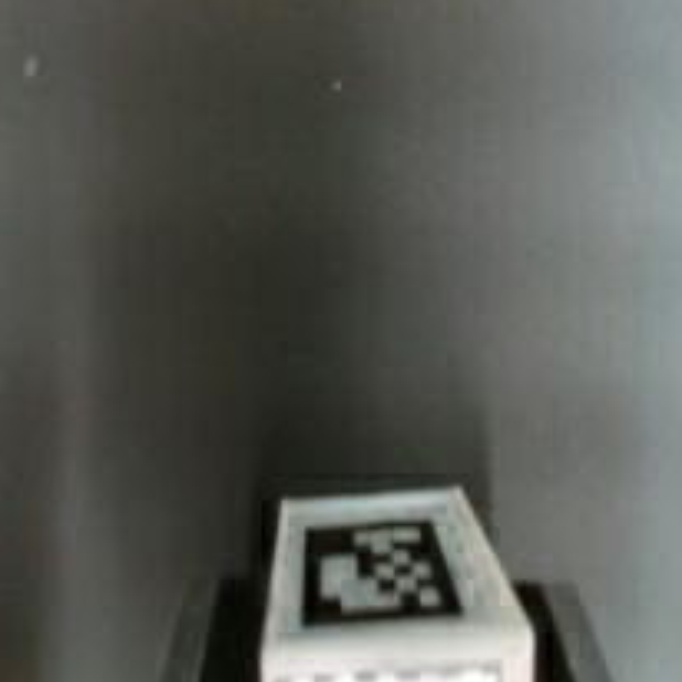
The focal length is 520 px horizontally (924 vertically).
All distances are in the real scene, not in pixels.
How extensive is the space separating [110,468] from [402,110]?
2.46 inches

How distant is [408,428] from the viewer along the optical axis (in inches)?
3.76

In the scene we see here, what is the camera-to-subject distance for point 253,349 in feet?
0.30

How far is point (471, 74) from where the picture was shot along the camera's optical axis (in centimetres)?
8.8

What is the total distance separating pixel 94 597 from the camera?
3.81 inches

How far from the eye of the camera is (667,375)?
0.10m

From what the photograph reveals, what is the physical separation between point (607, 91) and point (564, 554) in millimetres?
48

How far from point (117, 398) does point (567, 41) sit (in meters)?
0.09

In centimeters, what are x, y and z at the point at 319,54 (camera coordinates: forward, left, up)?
(8.8, 0.4, 2.7)

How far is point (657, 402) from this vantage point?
9.7cm

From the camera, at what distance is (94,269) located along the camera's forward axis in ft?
0.30

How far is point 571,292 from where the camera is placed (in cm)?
9.4

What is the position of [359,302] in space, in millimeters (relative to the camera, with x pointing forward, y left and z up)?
(93, -3, 4)

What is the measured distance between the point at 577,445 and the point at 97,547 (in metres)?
0.09

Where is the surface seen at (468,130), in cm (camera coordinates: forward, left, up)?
(8.9, -2.2, 2.0)

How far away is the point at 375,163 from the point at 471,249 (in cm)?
1.9

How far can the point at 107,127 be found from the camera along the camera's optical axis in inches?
3.48

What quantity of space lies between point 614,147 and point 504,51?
0.02 m
